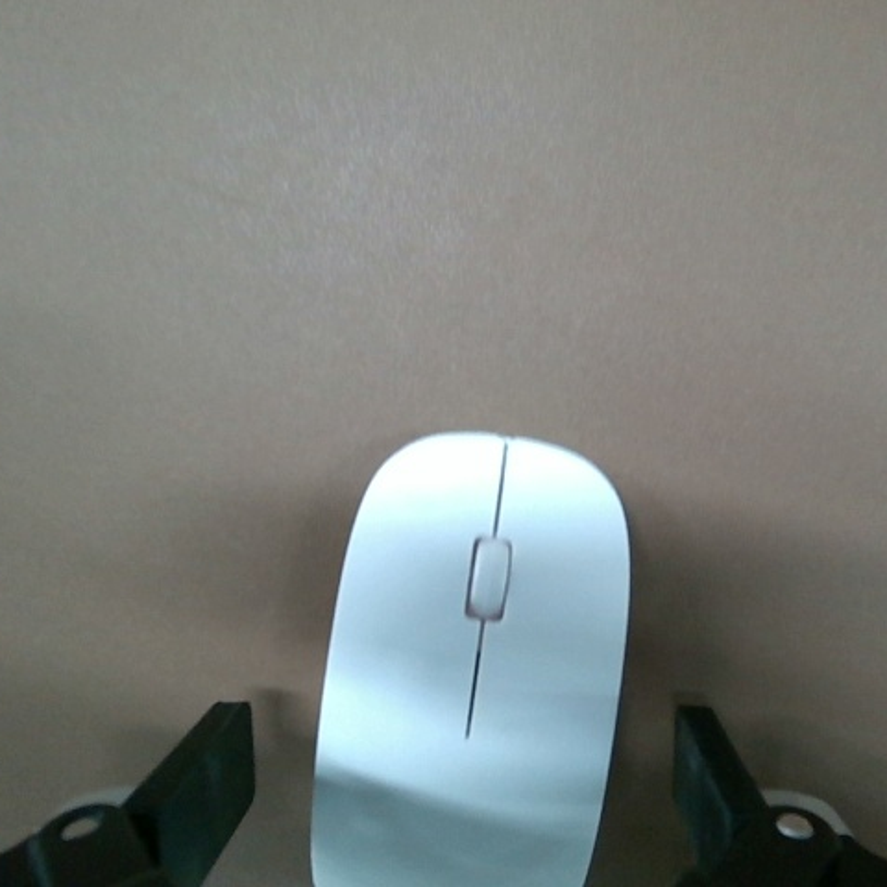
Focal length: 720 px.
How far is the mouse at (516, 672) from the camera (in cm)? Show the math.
Physical size: about 5.8 cm
Endpoints: (330, 651), (620, 685)
Size in pixels = sqrt((620 - 330)^2 + (685 - 651)^2) = 292 px
Depth = focal length * physical size / size in pixels = 720 * 5.8 / 292 = 14.3 cm
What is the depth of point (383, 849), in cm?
14.2
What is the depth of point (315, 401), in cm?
15.6
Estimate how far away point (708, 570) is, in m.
0.160
